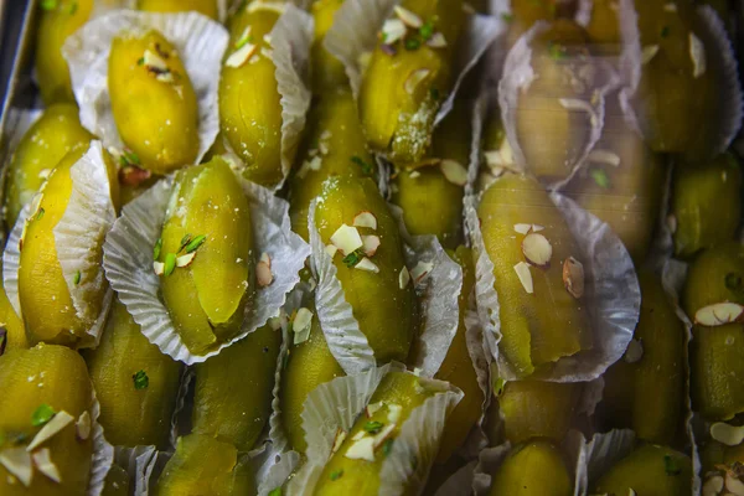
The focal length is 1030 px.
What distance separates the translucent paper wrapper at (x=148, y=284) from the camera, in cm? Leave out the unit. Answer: 35.2
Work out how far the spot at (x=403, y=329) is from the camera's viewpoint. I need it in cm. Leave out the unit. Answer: 34.3
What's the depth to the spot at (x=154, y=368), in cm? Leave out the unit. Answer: 34.5
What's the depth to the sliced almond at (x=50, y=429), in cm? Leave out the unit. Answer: 31.2
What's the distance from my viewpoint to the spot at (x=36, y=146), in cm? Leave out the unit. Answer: 38.9
